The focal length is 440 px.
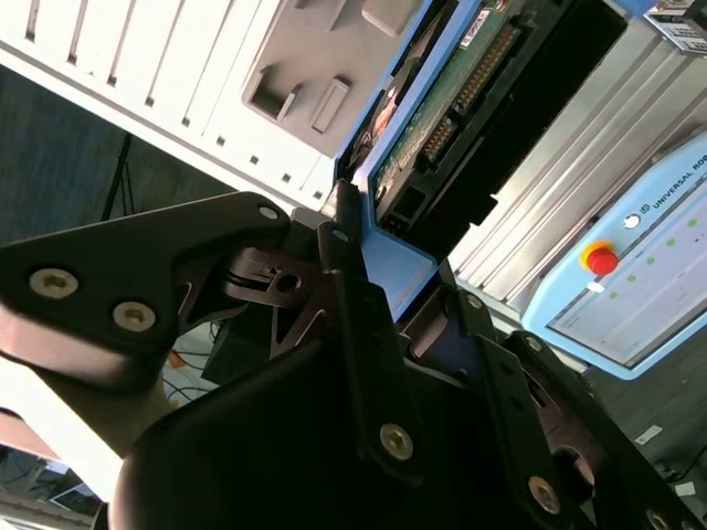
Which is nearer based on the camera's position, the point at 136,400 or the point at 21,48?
the point at 136,400

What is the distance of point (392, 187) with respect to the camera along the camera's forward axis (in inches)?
5.48

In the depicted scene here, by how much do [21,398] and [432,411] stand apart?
0.233 feet

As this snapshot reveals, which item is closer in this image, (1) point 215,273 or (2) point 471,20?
(1) point 215,273

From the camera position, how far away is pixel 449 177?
5.05 inches

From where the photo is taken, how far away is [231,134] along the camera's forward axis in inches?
18.30

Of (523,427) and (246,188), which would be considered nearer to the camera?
(523,427)

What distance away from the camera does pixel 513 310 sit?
57.4 centimetres

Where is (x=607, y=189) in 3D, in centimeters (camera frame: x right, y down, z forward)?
(28.5, -8.1, 48.5)

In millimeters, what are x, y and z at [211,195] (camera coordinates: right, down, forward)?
(-438, -204, 1362)

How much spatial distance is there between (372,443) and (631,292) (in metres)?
0.556

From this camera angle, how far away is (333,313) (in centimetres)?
9.2

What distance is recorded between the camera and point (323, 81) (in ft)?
1.394

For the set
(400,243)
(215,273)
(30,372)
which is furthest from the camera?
(400,243)

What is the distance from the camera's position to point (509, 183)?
48.4 cm

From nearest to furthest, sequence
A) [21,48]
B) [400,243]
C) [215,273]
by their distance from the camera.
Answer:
[215,273]
[400,243]
[21,48]

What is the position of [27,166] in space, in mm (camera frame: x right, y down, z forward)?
(-1003, -294, 1334)

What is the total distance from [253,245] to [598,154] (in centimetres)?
47.3

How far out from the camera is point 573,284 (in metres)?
0.500

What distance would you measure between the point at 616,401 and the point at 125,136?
207.3 centimetres

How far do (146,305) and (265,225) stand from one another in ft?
0.133

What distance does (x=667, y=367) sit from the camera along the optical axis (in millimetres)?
1707

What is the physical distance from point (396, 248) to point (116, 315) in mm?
83
